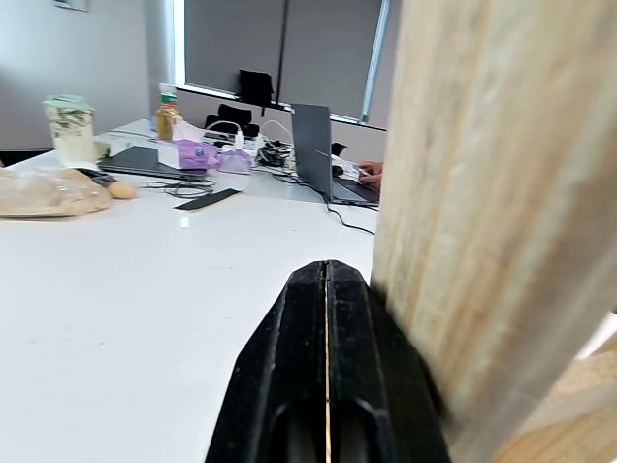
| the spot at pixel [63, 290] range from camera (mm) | 308 |
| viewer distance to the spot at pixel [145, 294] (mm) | 323 |
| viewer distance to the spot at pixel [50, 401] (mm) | 198 |
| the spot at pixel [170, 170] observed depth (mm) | 785 |
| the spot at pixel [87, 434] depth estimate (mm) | 182 |
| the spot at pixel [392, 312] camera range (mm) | 70 |
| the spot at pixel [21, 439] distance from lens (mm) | 172 |
